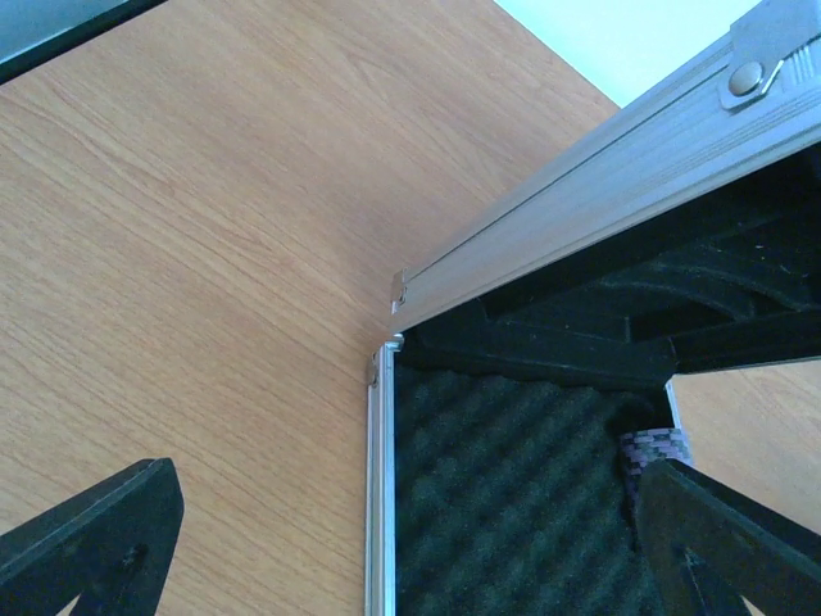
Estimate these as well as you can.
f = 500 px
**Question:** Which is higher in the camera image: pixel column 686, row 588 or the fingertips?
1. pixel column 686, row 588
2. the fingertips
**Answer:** 2

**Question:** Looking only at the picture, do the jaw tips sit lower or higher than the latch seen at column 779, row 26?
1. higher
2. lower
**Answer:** 2

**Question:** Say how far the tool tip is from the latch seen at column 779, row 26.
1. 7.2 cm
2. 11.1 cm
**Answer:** 2

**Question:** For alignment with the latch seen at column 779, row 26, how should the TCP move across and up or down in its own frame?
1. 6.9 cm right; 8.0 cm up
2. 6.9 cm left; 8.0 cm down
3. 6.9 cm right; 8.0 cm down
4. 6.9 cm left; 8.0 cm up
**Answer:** 1

